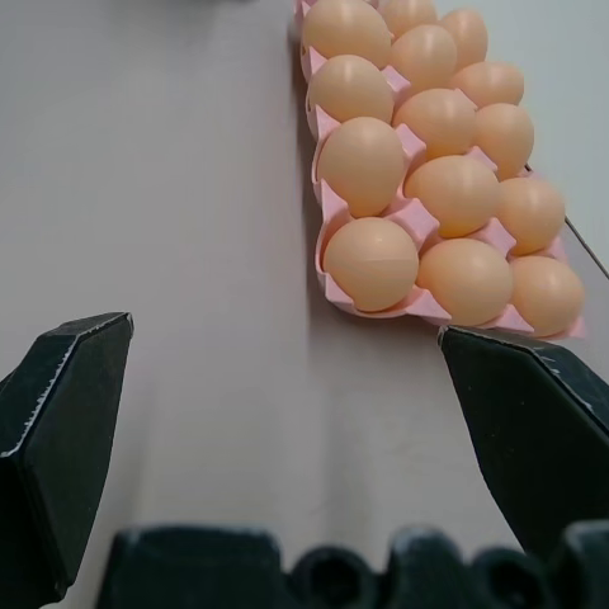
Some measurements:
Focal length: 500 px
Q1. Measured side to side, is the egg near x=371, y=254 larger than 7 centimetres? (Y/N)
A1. N

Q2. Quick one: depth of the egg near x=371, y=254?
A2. 19.7 centimetres

